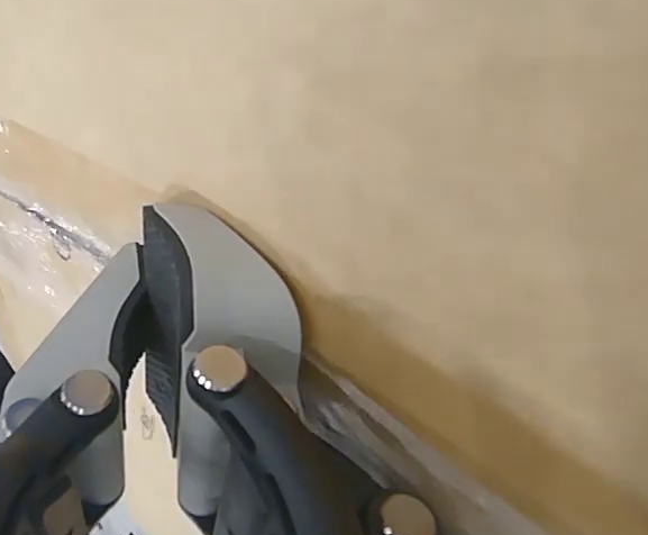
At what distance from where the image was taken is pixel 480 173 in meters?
0.068

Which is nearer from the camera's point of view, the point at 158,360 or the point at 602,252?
the point at 602,252

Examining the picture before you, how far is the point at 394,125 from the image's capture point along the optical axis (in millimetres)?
71

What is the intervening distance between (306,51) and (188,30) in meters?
0.022

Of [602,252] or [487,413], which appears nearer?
[602,252]

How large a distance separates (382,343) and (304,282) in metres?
0.015

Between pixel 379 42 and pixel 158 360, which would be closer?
pixel 379 42

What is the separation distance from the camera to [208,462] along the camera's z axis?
8.4 centimetres

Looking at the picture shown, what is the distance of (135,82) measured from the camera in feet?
0.308

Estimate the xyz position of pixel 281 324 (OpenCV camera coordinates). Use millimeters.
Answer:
(-8, 10, 94)

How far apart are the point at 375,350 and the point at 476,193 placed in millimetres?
34

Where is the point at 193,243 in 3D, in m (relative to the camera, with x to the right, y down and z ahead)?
(-0.023, -0.003, 0.094)

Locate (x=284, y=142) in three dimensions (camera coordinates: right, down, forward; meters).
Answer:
(-0.006, -0.018, 0.082)

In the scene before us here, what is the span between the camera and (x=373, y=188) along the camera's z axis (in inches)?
3.05

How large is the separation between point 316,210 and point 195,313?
0.025 metres

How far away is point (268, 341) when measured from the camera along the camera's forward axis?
9.3 centimetres

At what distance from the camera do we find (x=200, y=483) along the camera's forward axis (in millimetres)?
87

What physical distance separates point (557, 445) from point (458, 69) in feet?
0.162

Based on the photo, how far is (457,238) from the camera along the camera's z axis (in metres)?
0.074

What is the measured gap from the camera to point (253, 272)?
0.093 m
